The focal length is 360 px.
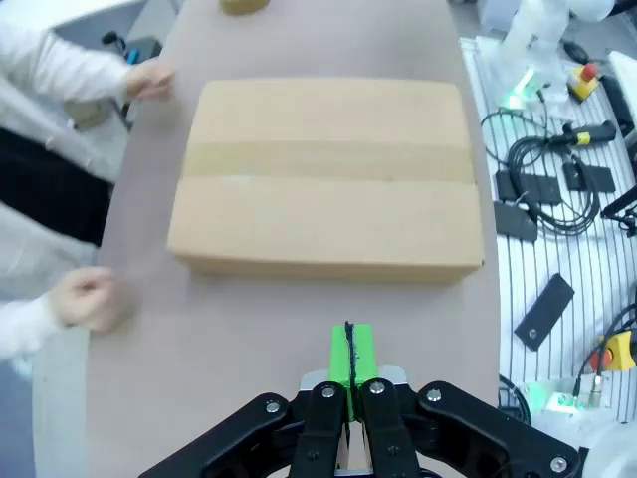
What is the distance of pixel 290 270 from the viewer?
1.388 ft

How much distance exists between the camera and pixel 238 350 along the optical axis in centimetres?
45.5

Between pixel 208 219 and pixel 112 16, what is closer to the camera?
pixel 208 219

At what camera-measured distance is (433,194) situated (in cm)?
38.9

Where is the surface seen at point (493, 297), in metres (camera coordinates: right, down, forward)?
(0.245, 0.074, 0.454)

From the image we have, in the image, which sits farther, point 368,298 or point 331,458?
point 368,298

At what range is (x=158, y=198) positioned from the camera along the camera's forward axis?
0.523 m

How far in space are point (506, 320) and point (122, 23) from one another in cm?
276.3

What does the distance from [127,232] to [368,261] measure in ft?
1.225

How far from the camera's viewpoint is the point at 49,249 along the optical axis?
1.601ft

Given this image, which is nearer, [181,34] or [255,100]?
[255,100]

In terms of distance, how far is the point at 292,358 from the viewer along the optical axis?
44.9cm

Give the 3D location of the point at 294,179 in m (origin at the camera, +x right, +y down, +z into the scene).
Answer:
(-0.024, -0.071, 0.400)

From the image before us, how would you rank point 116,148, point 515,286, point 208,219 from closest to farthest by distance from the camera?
point 208,219 < point 515,286 < point 116,148

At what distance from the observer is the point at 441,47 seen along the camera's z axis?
1.922 ft

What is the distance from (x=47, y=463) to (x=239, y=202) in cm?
184.1

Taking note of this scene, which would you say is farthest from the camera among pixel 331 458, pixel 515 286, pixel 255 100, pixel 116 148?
pixel 116 148

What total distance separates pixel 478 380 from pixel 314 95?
43.4 cm

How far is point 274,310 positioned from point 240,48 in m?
0.485

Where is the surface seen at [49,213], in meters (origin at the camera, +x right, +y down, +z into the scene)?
(-0.446, -0.050, 0.489)

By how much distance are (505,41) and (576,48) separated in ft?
6.128

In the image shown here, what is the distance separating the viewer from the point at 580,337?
55.6cm

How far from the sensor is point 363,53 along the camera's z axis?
0.587 meters
